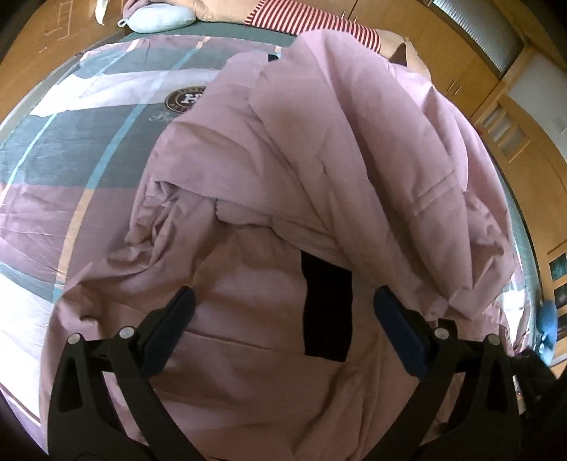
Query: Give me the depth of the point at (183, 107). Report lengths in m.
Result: I'd estimate 0.24 meters.
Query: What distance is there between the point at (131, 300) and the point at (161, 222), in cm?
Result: It's about 6 centimeters.
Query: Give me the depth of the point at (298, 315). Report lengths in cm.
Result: It's roughly 14 centimeters from the lens.
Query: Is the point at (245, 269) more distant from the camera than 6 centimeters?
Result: yep
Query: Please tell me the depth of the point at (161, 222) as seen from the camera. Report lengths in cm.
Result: Around 14 centimeters.
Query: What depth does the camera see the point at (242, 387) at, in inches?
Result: Looks like 4 inches.
